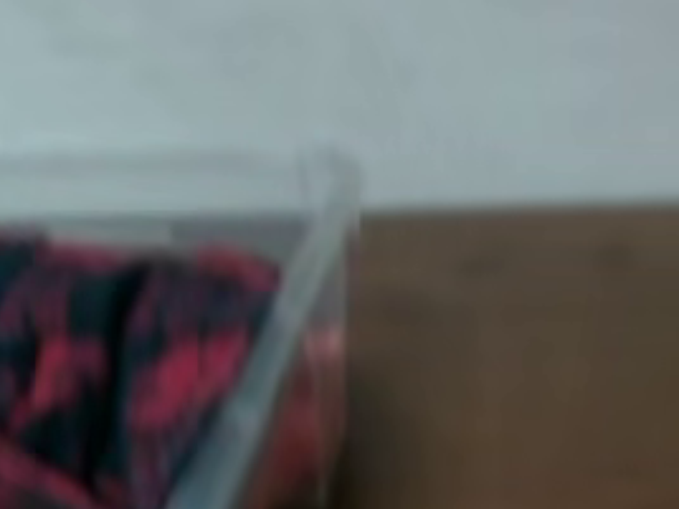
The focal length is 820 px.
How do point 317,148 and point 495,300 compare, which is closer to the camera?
point 495,300
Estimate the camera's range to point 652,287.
around 50.1 cm
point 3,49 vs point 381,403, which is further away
point 3,49
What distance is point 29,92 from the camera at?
around 62.1 cm
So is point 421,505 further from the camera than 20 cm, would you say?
yes
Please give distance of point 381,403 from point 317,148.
around 24.3 cm
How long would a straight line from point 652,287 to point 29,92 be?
around 46.5 cm
